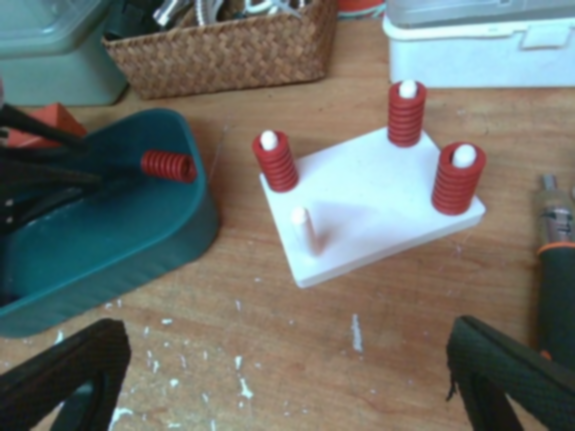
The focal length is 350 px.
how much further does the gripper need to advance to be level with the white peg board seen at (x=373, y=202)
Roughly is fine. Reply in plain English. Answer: About 20 centimeters.
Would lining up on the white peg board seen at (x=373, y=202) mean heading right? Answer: Yes.
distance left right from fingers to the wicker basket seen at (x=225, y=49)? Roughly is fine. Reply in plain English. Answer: From here, 7 centimeters left.
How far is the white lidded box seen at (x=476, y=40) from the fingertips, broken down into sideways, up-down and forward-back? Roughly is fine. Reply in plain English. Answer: The move is 17 centimeters right, 7 centimeters up and 28 centimeters forward.
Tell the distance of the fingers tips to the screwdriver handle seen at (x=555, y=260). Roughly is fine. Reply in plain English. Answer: My estimate: 23 centimeters.
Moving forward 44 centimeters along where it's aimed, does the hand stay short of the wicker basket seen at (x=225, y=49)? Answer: No.
